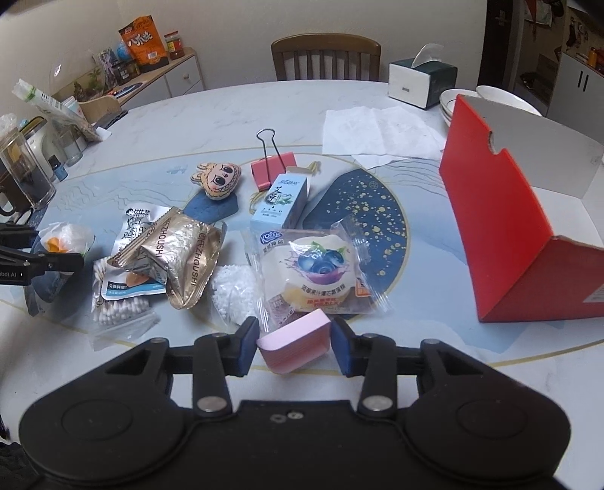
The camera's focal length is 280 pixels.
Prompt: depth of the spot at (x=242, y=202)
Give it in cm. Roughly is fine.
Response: 31 centimetres

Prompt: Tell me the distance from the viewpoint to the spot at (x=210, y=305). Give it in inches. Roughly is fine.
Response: 9 inches

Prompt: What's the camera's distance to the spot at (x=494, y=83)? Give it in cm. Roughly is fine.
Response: 198 centimetres

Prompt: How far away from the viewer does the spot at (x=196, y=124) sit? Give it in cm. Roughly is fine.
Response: 46 centimetres

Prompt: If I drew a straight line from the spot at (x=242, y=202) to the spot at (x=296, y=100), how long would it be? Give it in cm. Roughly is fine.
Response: 30 centimetres

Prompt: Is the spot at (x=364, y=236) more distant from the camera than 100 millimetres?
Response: yes

